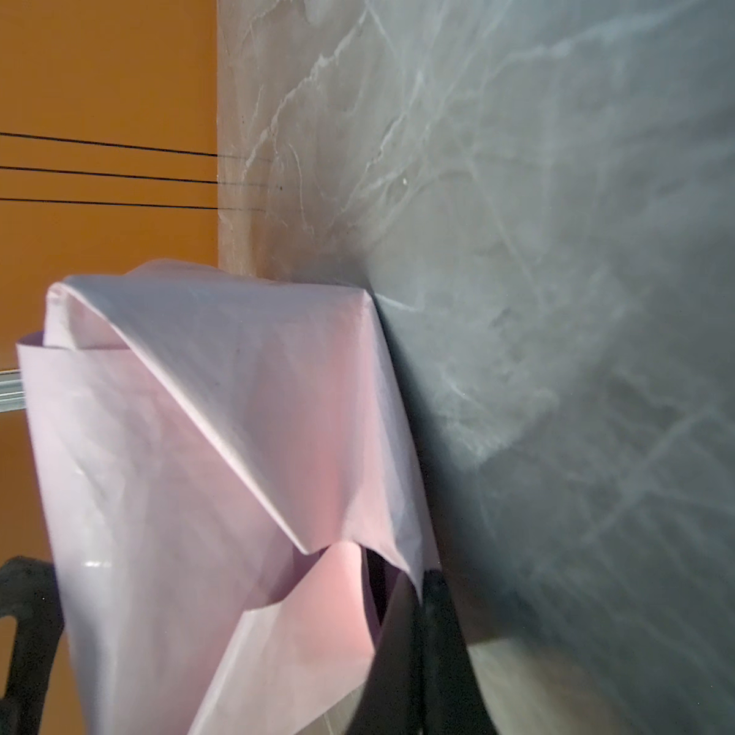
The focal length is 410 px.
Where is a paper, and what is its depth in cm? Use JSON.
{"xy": [244, 629], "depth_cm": 10.6}
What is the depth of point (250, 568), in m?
0.109
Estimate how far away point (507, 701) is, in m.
0.094
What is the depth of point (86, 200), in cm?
44.3
